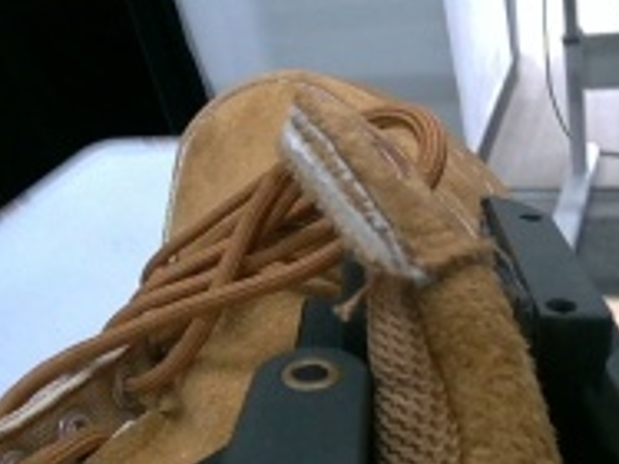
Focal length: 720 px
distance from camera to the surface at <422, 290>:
8.1 cm
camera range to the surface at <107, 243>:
44.3 cm
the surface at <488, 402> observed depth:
7.0 cm
